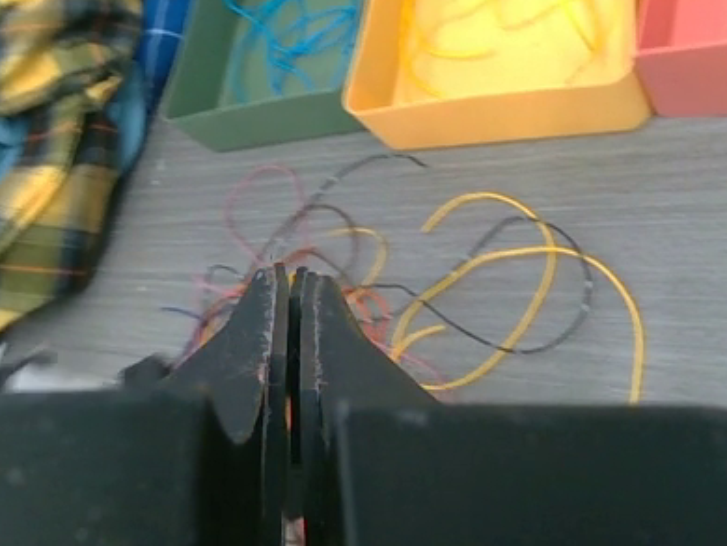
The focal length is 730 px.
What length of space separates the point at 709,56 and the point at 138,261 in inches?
17.92

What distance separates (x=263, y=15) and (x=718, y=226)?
1.395 feet

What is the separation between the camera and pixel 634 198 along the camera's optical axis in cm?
41.9

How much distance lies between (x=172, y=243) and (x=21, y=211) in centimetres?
12.6

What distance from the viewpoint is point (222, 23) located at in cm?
63.2

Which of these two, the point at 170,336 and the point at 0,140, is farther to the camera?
the point at 0,140

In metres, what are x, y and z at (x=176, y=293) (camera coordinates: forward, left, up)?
(0.579, 0.150, -0.016)

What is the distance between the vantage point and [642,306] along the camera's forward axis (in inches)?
15.65

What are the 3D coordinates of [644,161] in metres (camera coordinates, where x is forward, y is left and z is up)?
(0.422, -0.159, 0.064)

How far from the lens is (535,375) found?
1.359ft

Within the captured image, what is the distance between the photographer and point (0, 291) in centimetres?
58.5

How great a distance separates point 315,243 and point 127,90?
26.2 centimetres

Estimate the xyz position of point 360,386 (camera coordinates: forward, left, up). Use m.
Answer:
(0.088, 0.000, -0.013)

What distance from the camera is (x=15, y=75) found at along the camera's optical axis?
0.607m

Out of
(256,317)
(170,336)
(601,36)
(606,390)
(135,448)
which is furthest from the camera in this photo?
(170,336)

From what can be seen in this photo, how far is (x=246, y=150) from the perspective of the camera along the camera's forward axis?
59.5 cm

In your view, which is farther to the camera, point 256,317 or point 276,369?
point 256,317

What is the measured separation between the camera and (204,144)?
0.597m

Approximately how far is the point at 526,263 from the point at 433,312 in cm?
6.4

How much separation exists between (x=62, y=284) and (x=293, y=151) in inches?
9.12

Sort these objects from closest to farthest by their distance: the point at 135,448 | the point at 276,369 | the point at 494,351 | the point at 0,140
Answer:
the point at 135,448 → the point at 276,369 → the point at 494,351 → the point at 0,140

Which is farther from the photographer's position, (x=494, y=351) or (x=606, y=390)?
(x=494, y=351)

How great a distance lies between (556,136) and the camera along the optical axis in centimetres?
45.2
